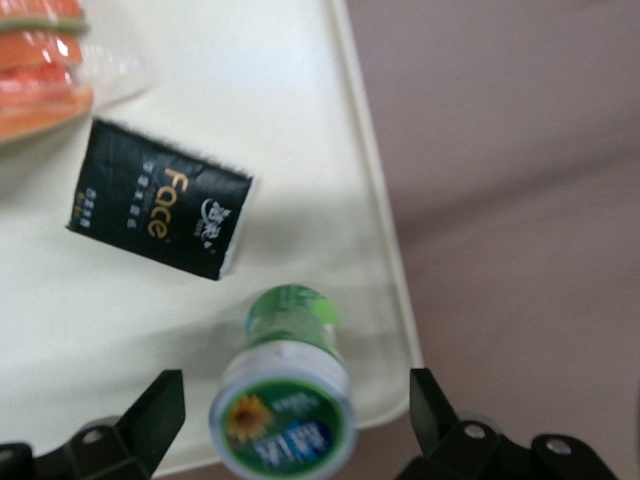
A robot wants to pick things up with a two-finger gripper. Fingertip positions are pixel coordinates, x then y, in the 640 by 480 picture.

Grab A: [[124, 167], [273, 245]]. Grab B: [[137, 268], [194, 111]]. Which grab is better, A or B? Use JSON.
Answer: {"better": "B", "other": "finger_hits_object"}

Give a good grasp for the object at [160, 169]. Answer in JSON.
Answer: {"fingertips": [[154, 264], [199, 124]]}

